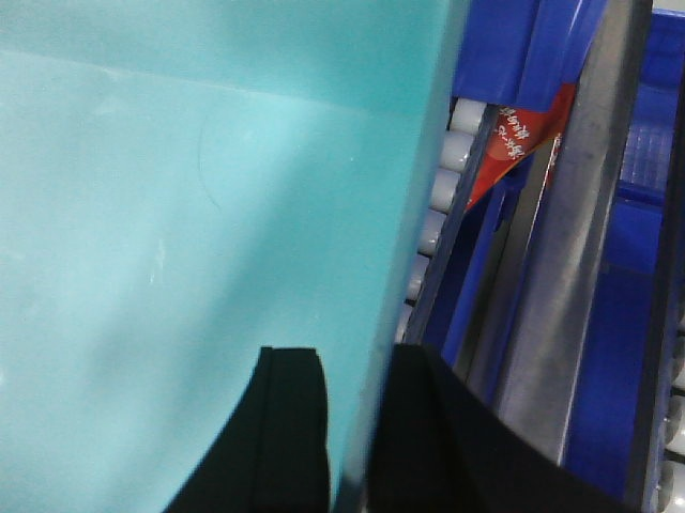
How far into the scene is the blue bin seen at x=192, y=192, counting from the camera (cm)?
About 21.8 centimeters.
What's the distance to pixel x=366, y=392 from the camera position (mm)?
It's about 104 millimeters away.
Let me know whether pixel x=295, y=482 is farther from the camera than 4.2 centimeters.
yes
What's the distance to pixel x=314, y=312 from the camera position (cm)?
Approximately 21.6 centimeters.
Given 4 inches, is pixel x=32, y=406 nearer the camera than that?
no
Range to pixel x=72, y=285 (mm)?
214 millimeters.
